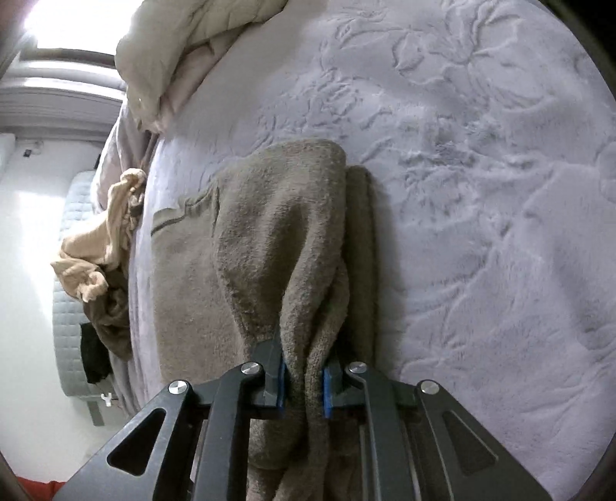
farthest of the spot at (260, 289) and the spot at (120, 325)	the spot at (120, 325)
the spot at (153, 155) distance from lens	57.8 cm
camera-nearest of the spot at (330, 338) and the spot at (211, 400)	the spot at (211, 400)
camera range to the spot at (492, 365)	7.1 cm
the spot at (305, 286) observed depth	9.5 cm
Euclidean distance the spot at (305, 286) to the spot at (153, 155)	75.8 cm
